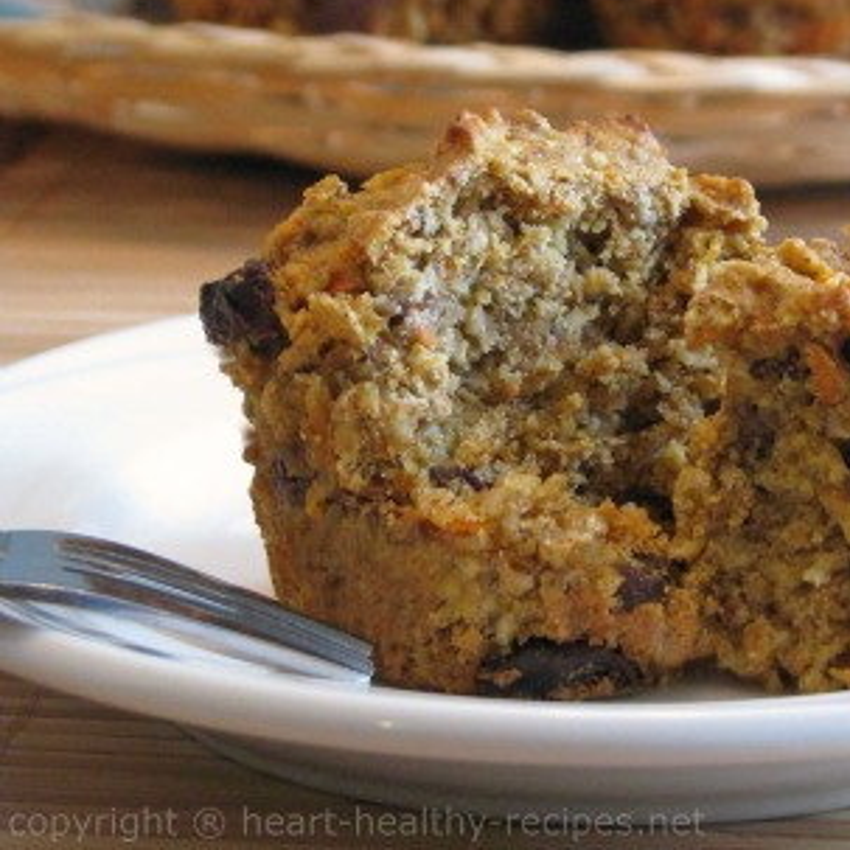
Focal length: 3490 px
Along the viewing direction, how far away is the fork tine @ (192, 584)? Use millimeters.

309 mm

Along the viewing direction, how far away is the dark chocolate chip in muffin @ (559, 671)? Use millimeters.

314 mm

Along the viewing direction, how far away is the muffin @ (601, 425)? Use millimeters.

335 mm

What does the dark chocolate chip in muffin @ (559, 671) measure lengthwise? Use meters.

0.015 m

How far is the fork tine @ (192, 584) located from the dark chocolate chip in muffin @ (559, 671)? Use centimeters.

3.4 cm

